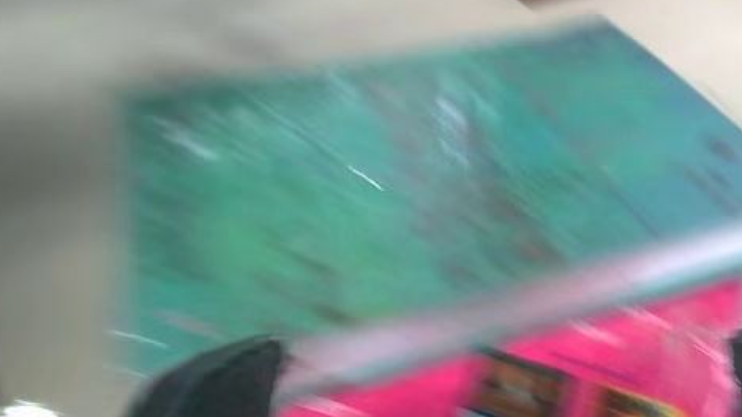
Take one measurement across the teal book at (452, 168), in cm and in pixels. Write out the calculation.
True size ≈ 23.9 cm
Endpoints: (130, 235), (721, 114)
Apparent size = √((721 − 130)² + (235 − 114)²) = 603 px
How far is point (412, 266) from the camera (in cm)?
20.2
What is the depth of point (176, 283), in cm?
19.2
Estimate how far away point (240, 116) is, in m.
0.254
